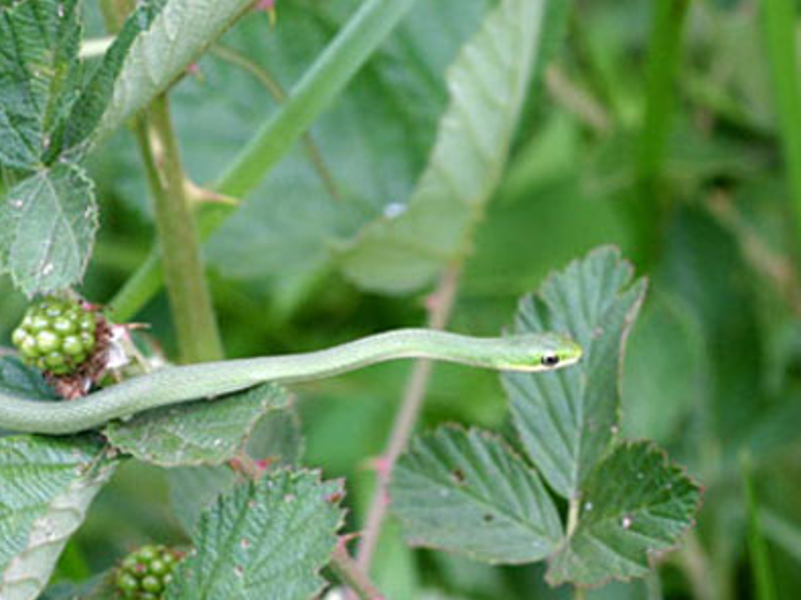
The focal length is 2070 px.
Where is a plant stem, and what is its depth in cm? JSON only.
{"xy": [406, 418], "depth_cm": 38.9}
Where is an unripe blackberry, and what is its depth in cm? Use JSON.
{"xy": [55, 335], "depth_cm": 29.1}
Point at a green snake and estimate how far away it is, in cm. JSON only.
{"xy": [108, 398], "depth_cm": 29.7}
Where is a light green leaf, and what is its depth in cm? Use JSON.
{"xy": [459, 151], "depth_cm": 40.4}
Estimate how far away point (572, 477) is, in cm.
32.2
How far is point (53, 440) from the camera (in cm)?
29.8
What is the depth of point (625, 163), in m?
0.480
